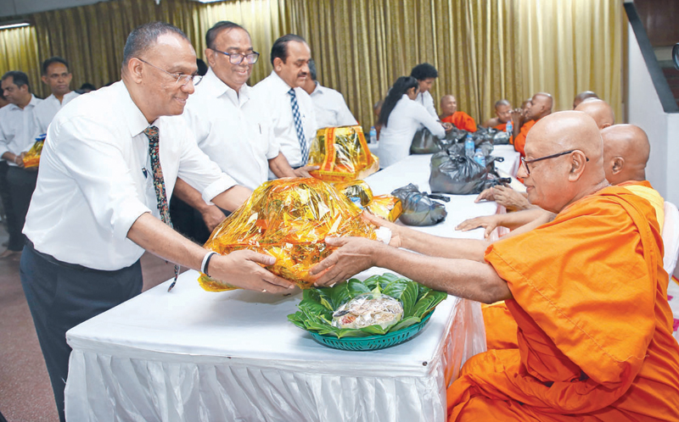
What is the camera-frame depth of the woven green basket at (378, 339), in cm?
108.4
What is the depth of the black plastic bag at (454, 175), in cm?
268.4
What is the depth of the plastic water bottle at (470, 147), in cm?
385.4
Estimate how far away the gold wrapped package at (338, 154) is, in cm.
249.4
